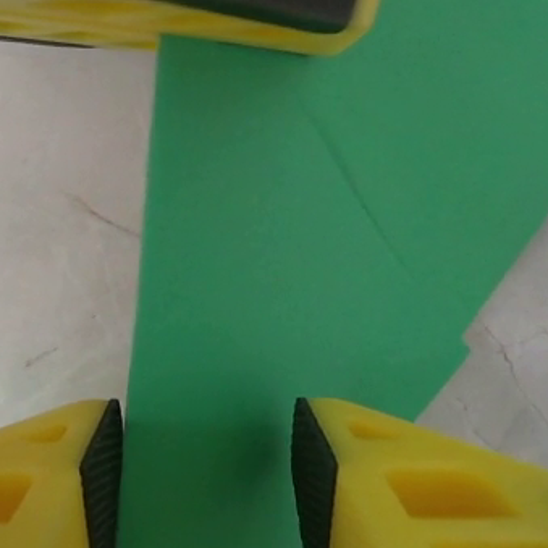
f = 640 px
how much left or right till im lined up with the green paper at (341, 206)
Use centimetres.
The left-right offset of the green paper at (341, 206) with respect to the end effector is 2.7 centimetres to the right.
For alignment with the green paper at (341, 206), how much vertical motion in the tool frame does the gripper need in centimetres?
In the tool frame, the up-or-down offset from the tool line to the green paper at (341, 206) is 1.4 centimetres up.
